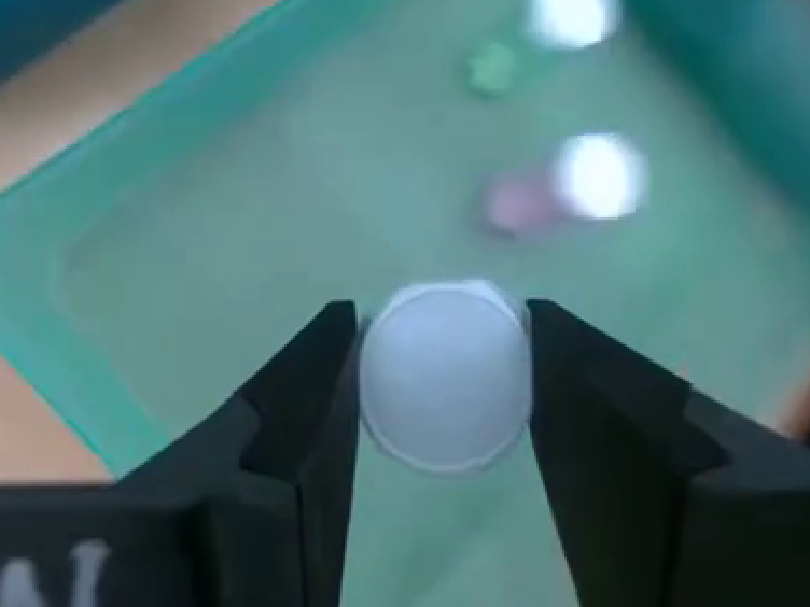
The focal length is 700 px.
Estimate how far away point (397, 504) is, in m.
0.23
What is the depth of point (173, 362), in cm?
21.9
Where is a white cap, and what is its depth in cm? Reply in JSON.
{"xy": [440, 379], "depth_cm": 9.1}
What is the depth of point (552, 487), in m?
0.10
